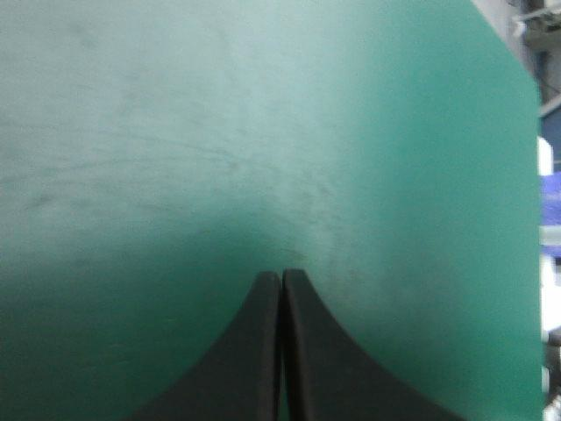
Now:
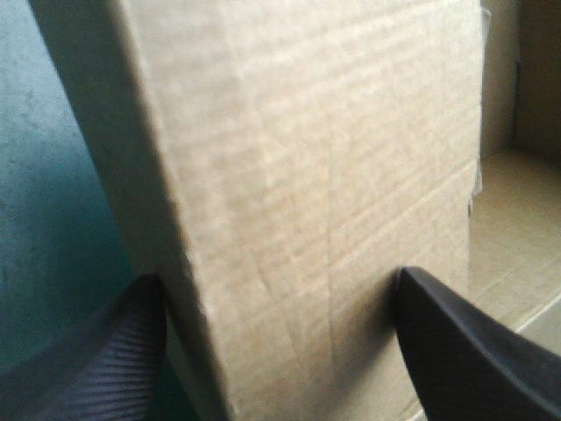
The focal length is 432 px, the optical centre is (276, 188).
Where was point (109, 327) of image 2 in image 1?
on the gripper
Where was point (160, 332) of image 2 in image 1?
on the gripper
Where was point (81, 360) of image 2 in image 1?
on the gripper
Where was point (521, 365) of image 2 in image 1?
on the gripper
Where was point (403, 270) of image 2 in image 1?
on the gripper
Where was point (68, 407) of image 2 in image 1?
on the gripper
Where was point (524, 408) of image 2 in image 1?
on the gripper
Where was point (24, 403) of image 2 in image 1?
on the gripper
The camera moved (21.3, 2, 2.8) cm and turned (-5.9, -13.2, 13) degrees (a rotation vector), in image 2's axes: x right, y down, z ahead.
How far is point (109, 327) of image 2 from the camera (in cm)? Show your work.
Same point in image 1: it moves with the camera, so can't triangulate
Estimated depth ≈ 8.8 cm
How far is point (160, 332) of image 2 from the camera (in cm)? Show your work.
Same point in image 1: it moves with the camera, so can't triangulate
Estimated depth ≈ 11.2 cm
